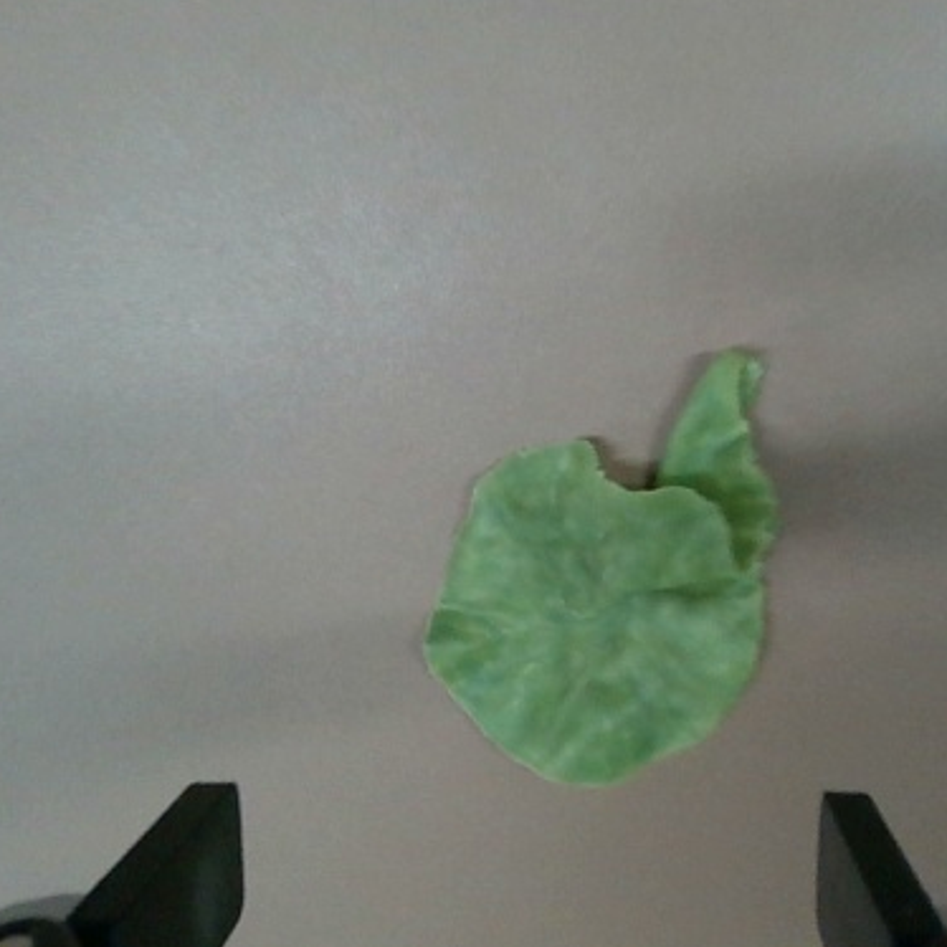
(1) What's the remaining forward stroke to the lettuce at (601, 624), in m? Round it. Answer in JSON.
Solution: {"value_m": 0.16}
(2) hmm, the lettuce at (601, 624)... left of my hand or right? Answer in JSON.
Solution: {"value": "right"}
